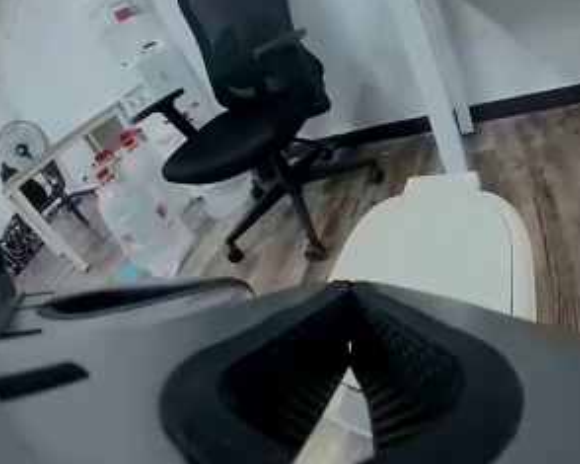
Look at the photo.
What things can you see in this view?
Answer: I can see a black office chair, a rounded white bin, clear plastic containers with red tops, a pale table, a fan, a wood-look floor and my gripper.
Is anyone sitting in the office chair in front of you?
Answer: No, the chair is empty.
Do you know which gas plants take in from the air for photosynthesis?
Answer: Carbon dioxide
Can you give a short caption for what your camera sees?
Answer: A tilted view past a dark gripper into a white-walled room with a black office chair and a white bin.
Between pixel <474, 12> and pixel <456, 54>, which is nearer the lens?
Answer: Pixel <474, 12>.
